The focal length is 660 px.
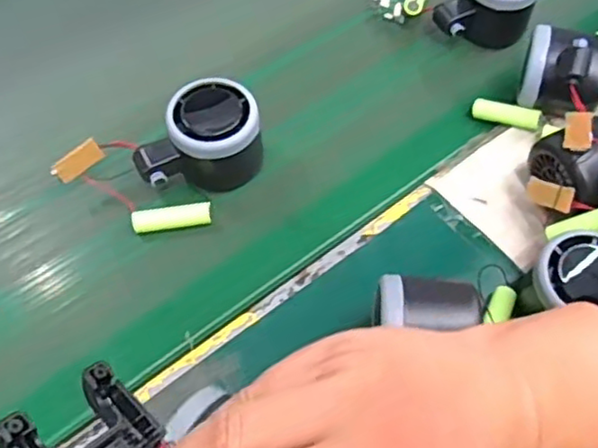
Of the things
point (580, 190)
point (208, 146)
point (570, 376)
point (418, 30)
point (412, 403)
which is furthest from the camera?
point (418, 30)

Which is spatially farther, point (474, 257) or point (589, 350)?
point (474, 257)

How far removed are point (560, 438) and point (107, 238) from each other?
33.1 centimetres

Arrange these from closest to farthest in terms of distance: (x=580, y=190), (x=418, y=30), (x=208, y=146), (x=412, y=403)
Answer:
1. (x=412, y=403)
2. (x=580, y=190)
3. (x=208, y=146)
4. (x=418, y=30)

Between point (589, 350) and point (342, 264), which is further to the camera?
point (342, 264)

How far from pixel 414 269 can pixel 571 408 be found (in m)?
0.210

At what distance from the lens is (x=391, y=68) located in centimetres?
52.2

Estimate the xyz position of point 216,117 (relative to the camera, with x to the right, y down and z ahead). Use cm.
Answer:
(-5.2, -6.8, 42.8)

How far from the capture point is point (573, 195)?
38.3 centimetres

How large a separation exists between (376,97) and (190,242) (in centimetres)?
18.6

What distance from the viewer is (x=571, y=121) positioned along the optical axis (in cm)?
38.9

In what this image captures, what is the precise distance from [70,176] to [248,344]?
16.2cm

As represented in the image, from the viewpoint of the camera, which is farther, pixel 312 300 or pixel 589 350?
pixel 312 300

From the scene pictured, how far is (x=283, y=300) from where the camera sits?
1.360ft

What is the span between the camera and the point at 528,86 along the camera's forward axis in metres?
0.449

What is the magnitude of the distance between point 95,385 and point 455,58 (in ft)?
1.310

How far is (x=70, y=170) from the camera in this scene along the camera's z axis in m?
0.443

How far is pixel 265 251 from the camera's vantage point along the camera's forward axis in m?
0.435

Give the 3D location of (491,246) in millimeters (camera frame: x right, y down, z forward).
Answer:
(124, 14, 418)

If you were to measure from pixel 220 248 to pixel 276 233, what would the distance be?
38 mm

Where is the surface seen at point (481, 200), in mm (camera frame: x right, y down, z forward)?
(123, -16, 437)

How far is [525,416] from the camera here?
0.652 feet

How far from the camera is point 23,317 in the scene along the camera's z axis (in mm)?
438
